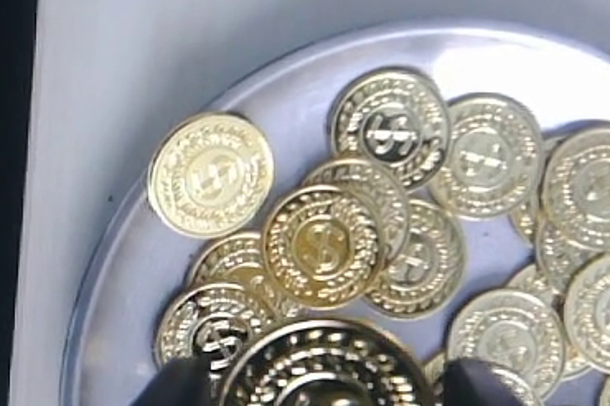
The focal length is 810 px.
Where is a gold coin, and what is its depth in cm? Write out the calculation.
Location: (320, 241)
Edges: (262, 246), (380, 246)
Span in pixels = 380 − 262 = 118 px
Physical span ≈ 3.2 cm
Distance from the camera = focal length × physical span ÷ span in pixels = 810 × 3.2 ÷ 118 = 22.0 cm
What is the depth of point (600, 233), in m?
0.229
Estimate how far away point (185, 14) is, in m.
0.228
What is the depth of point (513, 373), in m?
0.229
